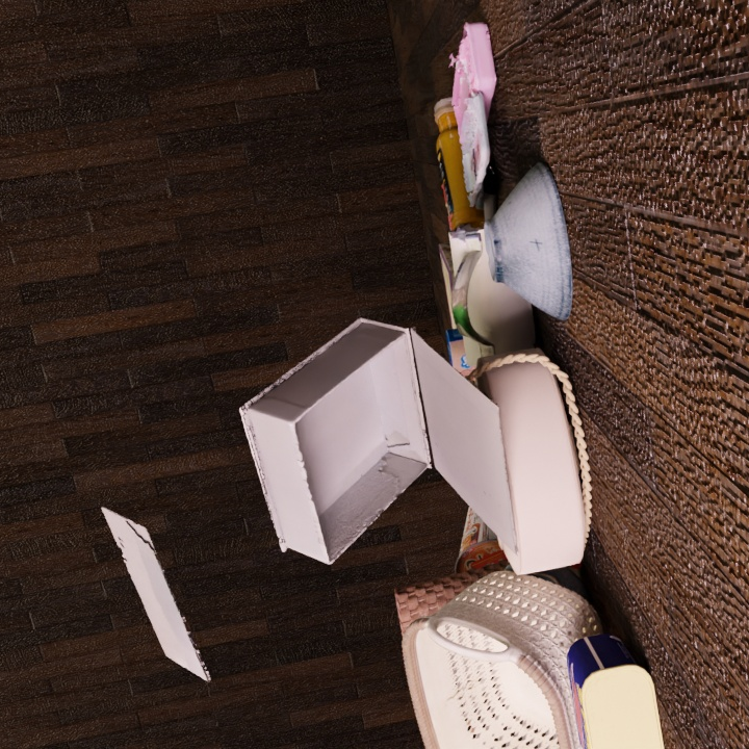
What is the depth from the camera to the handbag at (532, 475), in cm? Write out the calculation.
Edge pixels: (518, 352), (555, 569)
Physical size parallel to the image plane ~ 21.3 cm
Size in pixels = sqrt((555 - 518)**2 + (569 - 352)**2) = 220 px
Focal length ~ 950 px
Distance = focal length * physical size / size in pixels = 950 * 21.3 / 220 = 92.0 cm
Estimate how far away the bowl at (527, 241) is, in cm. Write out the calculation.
Edge pixels: (535, 164), (563, 321)
Physical size parallel to the image plane ~ 13.6 cm
Size in pixels = sqrt((563 - 535)**2 + (321 - 164)**2) = 159 px
Distance = focal length * physical size / size in pixels = 950 * 13.6 / 159 = 81.3 cm
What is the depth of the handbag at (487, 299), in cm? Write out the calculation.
Edge pixels: (463, 229), (504, 355)
Physical size parallel to the image plane ~ 13.6 cm
Size in pixels = sqrt((504 - 463)**2 + (355 - 229)**2) = 133 px
Distance = focal length * physical size / size in pixels = 950 * 13.6 / 133 = 97.1 cm
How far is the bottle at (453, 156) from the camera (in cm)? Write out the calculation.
Edge pixels: (443, 98), (467, 228)
Physical size parallel to the image plane ~ 17.3 cm
Size in pixels = sqrt((467 - 443)**2 + (228 - 98)**2) = 132 px
Distance = focal length * physical size / size in pixels = 950 * 17.3 / 132 = 124.5 cm
